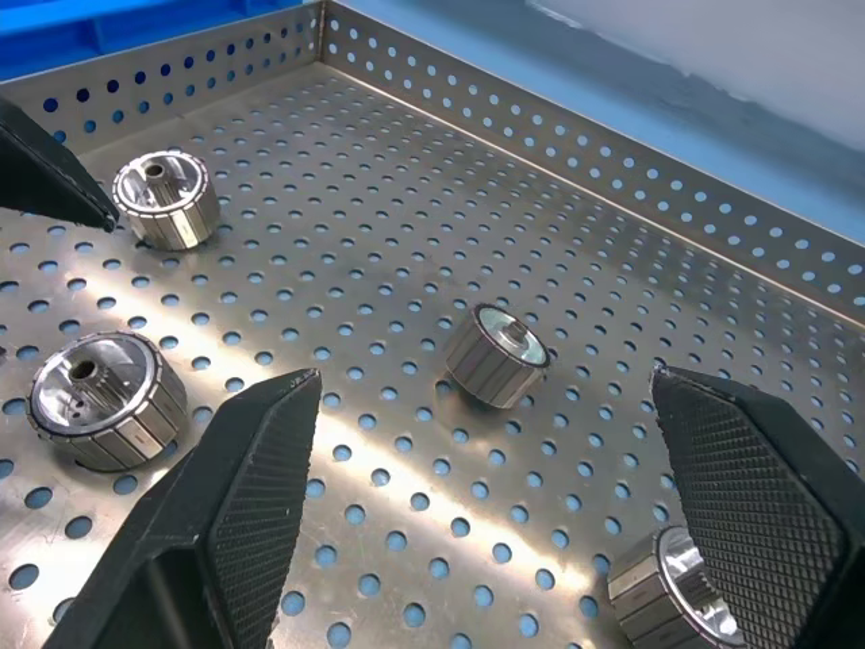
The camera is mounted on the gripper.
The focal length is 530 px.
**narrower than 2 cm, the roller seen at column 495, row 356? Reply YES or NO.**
NO

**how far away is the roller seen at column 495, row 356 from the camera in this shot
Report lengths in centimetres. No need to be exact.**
The roller seen at column 495, row 356 appears at a camera distance of 20 cm.

